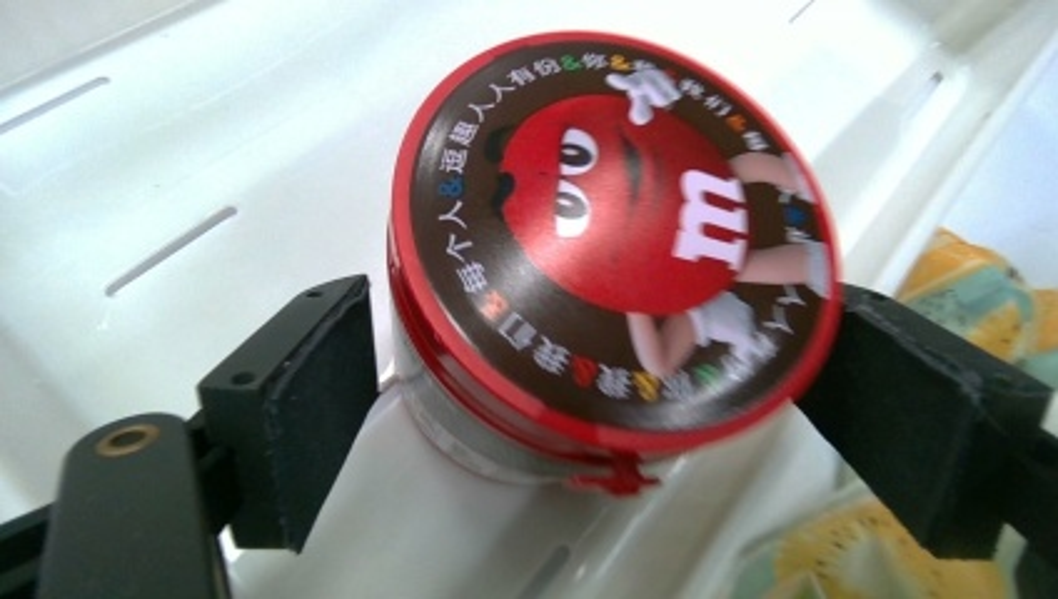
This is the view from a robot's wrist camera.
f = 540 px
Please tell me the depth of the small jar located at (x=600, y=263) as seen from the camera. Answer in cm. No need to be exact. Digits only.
7

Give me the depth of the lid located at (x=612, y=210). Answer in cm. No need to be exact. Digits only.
7

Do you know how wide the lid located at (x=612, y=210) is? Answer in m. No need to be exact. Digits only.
0.06

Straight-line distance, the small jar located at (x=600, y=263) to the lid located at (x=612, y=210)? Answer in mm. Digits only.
8

